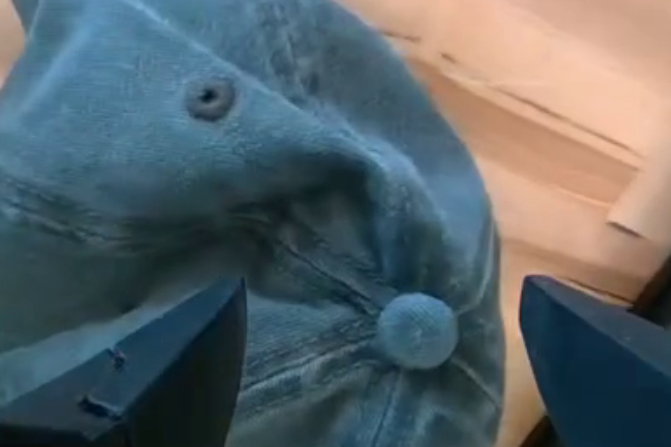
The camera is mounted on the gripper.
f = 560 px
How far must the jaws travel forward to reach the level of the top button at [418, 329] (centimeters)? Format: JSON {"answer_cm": 1.6}
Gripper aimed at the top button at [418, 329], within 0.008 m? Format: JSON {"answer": false}
